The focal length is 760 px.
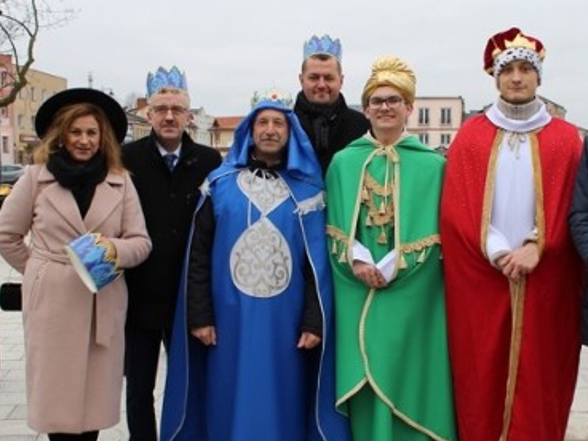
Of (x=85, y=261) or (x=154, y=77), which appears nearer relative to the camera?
(x=85, y=261)

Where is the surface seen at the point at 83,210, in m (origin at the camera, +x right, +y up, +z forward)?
(-0.90, 0.04, 3.31)

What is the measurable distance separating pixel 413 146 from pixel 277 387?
123 centimetres

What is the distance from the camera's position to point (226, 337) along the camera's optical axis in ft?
11.2

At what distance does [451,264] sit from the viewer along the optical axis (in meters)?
3.23

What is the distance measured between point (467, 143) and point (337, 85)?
4.07ft

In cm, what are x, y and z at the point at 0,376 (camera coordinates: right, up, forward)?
(-232, -124, 610)

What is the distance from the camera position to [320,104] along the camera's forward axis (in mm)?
4231

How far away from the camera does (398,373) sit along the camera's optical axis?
3.25m

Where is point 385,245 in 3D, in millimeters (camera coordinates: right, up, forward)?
(399, -108, 3297)

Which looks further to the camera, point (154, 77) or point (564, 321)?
point (154, 77)

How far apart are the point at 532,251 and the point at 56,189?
6.56 ft

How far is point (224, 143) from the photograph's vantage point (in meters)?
40.8

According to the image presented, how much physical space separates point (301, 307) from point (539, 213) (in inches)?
43.6

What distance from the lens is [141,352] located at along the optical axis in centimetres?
370

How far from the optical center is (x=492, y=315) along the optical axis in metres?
3.13

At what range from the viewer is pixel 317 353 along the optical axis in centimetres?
347

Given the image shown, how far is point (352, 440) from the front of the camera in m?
3.44

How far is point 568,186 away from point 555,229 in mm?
200

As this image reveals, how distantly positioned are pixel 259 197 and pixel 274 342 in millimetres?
650

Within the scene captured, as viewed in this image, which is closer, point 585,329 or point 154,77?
point 585,329
